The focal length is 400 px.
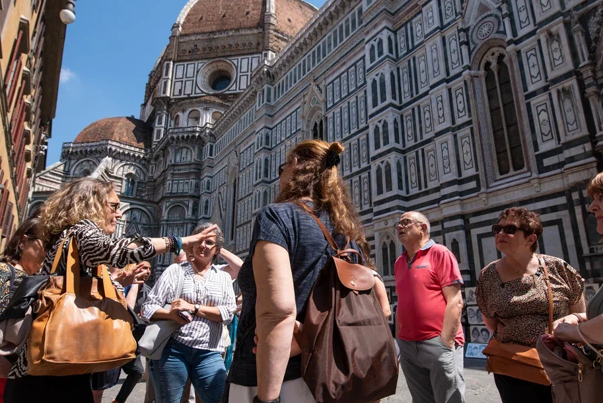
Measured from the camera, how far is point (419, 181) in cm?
1308

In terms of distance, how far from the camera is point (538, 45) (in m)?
10.2

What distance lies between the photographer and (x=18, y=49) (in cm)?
1116

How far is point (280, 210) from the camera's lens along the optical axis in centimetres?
141

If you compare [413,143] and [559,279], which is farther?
[413,143]

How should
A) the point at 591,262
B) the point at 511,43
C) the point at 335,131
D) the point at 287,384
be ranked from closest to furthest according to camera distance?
the point at 287,384 → the point at 591,262 → the point at 511,43 → the point at 335,131

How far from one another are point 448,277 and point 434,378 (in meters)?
0.68

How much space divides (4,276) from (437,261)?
256 cm

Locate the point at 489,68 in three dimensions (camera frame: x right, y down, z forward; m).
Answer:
(5.59, -3.93, 11.60)

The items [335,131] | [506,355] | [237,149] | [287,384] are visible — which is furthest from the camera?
[237,149]

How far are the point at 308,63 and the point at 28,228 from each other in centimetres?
2033

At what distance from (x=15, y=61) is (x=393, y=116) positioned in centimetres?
1117

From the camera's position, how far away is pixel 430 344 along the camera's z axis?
251cm

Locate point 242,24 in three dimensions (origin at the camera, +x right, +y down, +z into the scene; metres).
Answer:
(-5.92, -17.98, 42.07)

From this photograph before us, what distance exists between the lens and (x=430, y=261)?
111 inches

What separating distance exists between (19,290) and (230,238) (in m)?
24.8

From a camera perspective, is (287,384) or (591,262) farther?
(591,262)

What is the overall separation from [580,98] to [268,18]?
119ft

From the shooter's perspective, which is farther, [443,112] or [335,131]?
[335,131]

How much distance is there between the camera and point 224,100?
3829 centimetres

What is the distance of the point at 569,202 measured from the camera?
8783 millimetres

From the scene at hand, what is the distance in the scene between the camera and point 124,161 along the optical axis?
3886cm

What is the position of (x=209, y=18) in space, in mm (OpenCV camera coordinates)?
(-9724, -19676, 44678)
